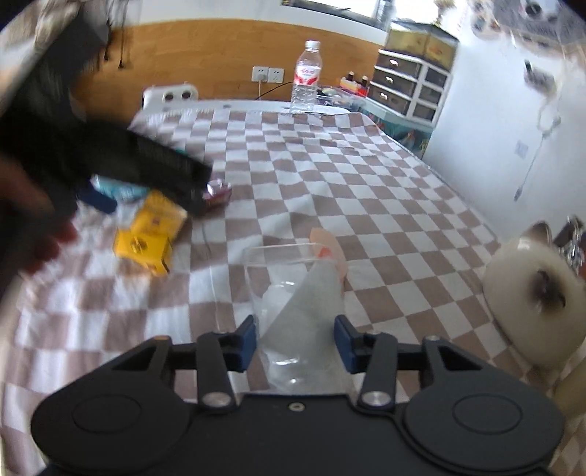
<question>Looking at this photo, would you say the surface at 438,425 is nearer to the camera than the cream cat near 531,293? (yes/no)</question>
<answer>yes</answer>
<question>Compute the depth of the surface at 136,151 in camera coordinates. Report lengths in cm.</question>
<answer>12.1 cm</answer>
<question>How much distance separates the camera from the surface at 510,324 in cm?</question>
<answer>22.9 cm</answer>
